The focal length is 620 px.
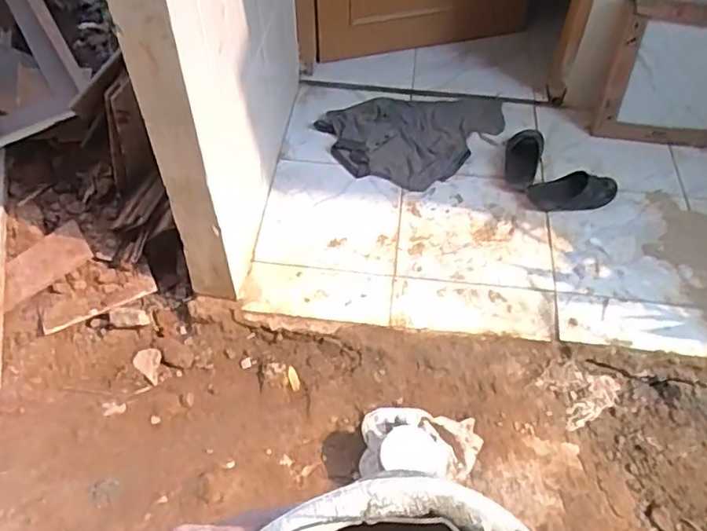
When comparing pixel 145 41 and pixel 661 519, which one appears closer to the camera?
pixel 145 41

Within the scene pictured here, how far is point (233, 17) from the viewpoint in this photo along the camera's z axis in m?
1.315

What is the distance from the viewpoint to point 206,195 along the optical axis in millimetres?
1281

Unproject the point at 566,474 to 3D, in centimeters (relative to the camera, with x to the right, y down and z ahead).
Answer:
(47.1, 46.2, 136.2)

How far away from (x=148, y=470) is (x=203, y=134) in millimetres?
743

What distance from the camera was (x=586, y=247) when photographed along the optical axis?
1.683m

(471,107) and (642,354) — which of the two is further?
(471,107)

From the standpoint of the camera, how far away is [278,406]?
1.445 meters

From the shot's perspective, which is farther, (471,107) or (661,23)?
(471,107)

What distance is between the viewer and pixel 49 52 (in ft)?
4.959

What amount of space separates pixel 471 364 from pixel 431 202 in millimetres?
523

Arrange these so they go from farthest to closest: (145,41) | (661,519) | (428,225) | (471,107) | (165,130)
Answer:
1. (471,107)
2. (428,225)
3. (661,519)
4. (165,130)
5. (145,41)

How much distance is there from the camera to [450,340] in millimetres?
1493

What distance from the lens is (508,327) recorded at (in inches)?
59.81

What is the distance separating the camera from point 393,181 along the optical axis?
1.834 m

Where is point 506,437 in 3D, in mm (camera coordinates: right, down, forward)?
(343, 387, 1385)

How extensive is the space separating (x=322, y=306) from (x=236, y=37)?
66.0cm

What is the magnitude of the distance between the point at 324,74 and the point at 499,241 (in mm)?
914

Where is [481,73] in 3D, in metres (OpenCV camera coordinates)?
(0.453, -0.678, 2.178)

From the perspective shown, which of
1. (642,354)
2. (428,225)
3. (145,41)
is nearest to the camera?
(145,41)

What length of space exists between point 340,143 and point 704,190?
112.3cm

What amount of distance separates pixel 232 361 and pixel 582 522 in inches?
33.94

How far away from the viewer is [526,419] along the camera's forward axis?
1.412m
